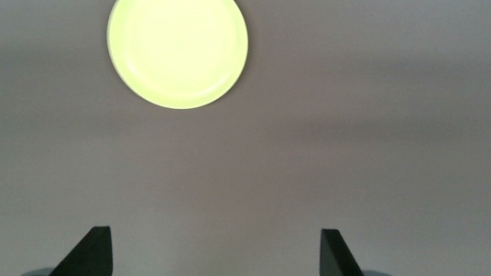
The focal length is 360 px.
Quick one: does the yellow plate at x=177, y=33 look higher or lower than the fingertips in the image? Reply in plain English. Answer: The yellow plate at x=177, y=33 is higher in the image.
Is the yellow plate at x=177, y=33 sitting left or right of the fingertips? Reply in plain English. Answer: Left, that's it.
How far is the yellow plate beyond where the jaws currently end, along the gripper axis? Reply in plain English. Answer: About 33.3cm, forward only.
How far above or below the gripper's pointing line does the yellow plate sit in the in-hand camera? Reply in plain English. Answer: Around 12.4cm up, I think.
